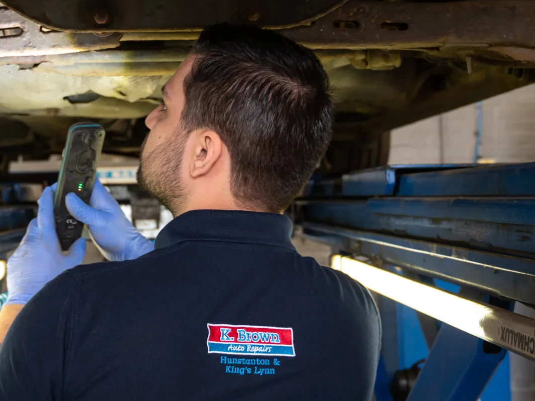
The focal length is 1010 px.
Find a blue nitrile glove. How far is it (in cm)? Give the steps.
Pixel: (39, 255)
Edges: (20, 302), (54, 186)
Size in the image = sqrt((54 - 20)**2 + (302 - 186)**2) = 121 px
Physical size ~ 16.3 cm
Depth = focal length * physical size / size in the image = 1010 * 16.3 / 121 = 136.1 cm
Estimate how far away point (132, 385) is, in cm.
99.3
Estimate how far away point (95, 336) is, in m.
0.995
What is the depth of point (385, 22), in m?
1.813
